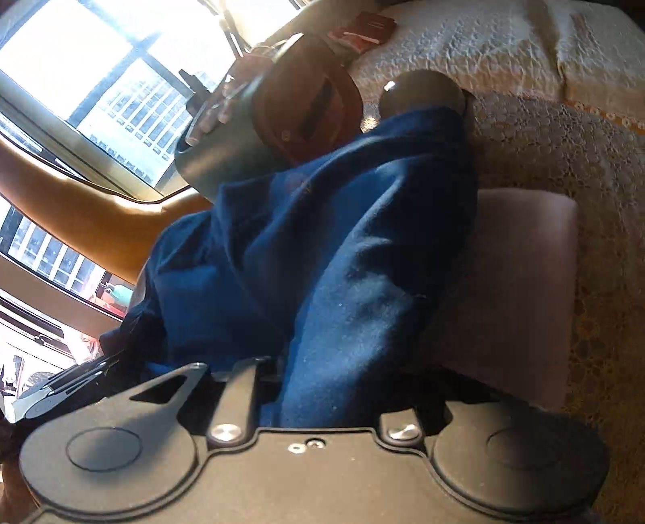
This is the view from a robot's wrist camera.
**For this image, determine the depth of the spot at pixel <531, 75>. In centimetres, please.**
30.5 cm

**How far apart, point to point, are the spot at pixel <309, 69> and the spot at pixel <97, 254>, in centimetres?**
50.1 cm

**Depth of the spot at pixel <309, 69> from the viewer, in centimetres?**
19.9 cm

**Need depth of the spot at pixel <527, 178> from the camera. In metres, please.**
0.181 m

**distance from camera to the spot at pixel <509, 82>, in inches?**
13.3 in

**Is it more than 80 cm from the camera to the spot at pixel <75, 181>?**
no

